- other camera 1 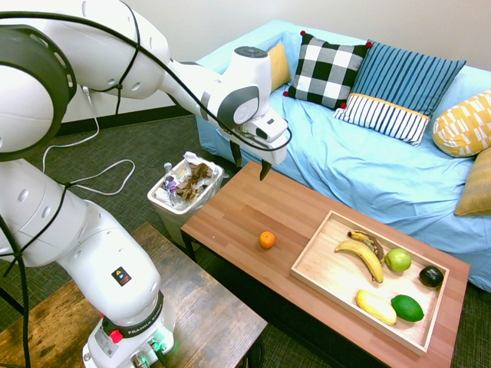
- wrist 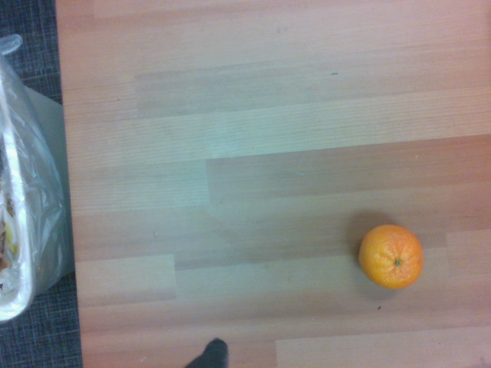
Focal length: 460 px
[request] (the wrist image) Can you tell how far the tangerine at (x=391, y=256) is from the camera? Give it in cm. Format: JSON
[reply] {"answer_cm": 35.9}
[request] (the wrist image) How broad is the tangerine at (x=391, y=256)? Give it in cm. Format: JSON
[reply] {"answer_cm": 4.8}
